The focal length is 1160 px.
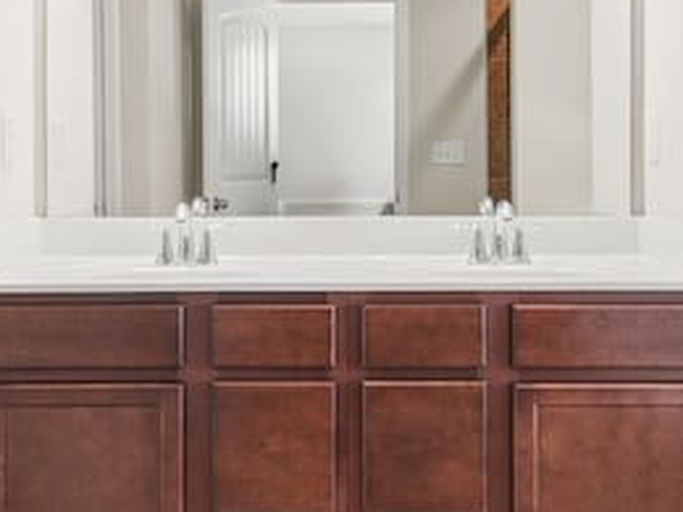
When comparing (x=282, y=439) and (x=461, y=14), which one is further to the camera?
(x=461, y=14)

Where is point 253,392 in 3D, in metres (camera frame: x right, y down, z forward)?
(-0.18, 0.28, 2.41)

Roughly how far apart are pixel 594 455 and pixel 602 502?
3.8 inches

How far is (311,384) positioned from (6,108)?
970mm

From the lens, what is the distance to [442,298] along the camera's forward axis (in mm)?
2405

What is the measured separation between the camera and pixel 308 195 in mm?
3021

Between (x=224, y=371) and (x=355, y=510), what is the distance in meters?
0.39

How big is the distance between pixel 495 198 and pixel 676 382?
791 millimetres

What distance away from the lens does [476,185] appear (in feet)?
9.88

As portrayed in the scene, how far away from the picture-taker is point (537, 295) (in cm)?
241

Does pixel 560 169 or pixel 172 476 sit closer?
pixel 172 476

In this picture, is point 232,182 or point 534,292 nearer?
point 534,292

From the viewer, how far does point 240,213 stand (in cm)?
300

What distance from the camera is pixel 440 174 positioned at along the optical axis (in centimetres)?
302

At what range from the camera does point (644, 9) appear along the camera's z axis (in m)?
2.87

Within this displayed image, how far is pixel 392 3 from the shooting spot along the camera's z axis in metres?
3.00

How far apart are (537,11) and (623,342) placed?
990 mm

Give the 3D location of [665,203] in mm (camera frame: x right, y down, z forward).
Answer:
(772, -127, 2756)

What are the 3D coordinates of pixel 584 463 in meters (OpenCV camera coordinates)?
(0.50, 0.42, 2.41)

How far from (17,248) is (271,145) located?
0.70 m

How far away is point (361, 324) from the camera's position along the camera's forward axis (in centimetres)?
241
